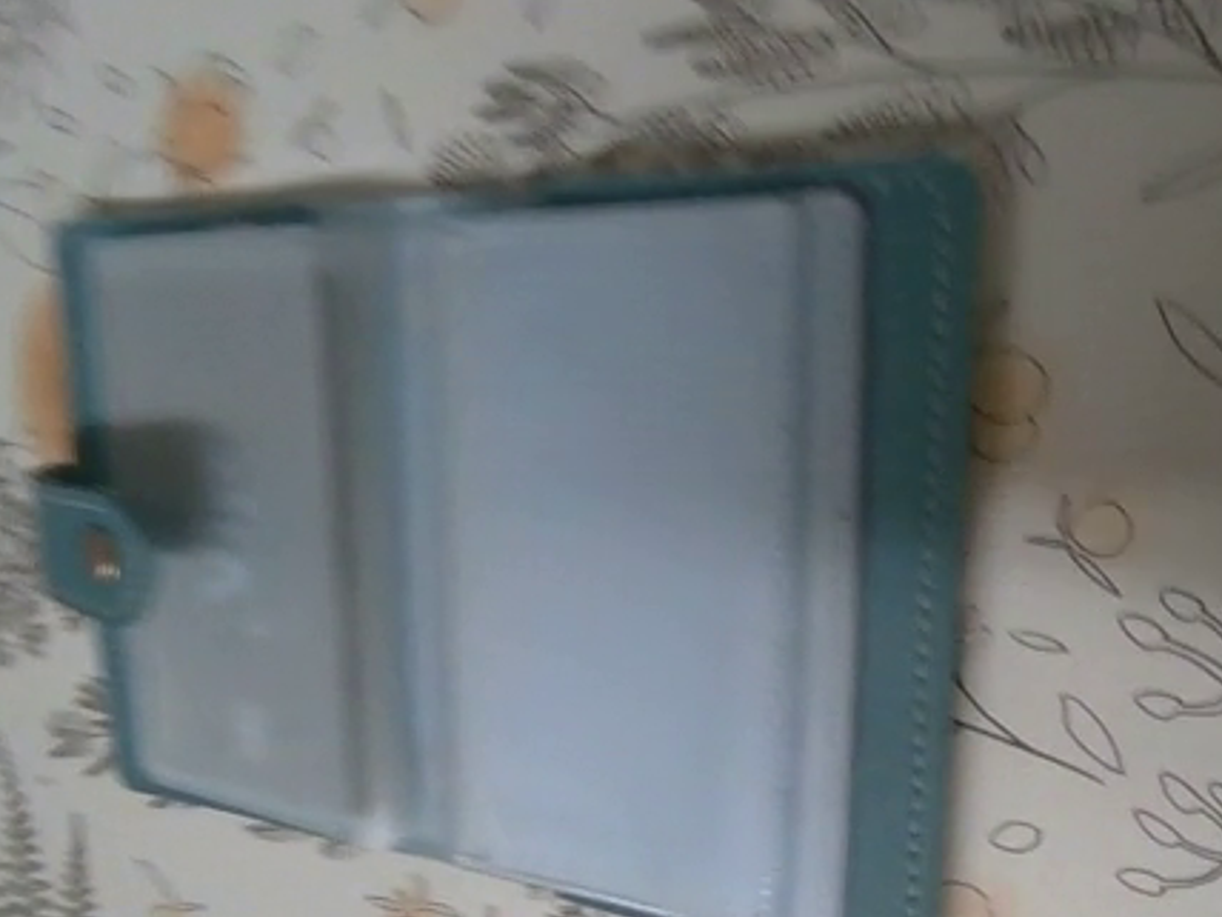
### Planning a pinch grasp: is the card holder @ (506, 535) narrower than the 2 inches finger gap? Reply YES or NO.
NO

